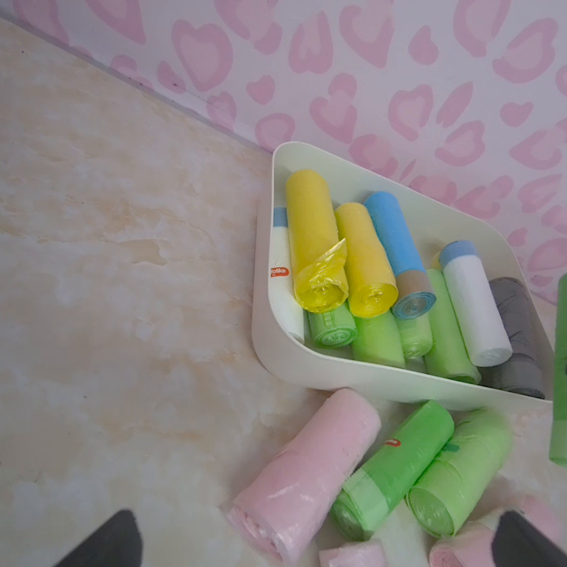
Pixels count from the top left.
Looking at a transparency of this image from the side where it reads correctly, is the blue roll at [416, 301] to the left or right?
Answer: Right
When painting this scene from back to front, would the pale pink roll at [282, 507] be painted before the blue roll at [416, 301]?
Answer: No
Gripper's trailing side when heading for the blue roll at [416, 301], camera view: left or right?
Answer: Left
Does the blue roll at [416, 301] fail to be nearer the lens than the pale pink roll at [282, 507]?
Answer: Yes
